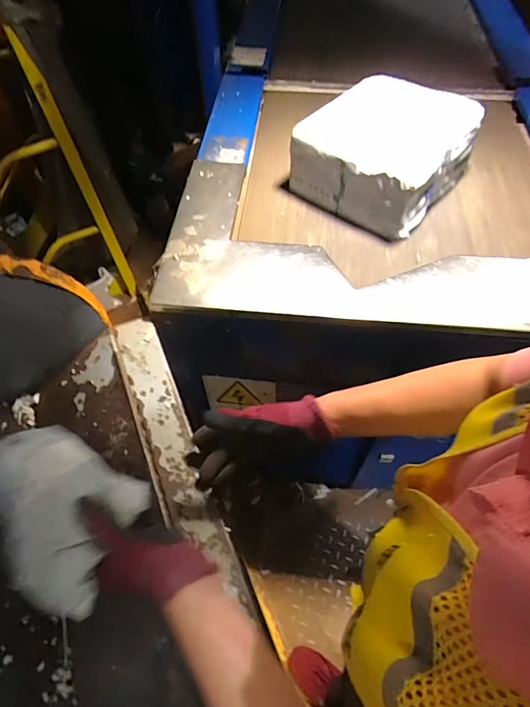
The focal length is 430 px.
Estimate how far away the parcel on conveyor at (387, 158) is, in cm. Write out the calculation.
Edge pixels: (293, 127), (458, 183)
Actual span ≈ 33.5 cm
Span in pixels = √((458 − 293)² + (183 − 127)²) = 174 px
Distance = focal length × actual span ÷ span in pixels = 430 × 33.5 ÷ 174 = 82.8 cm
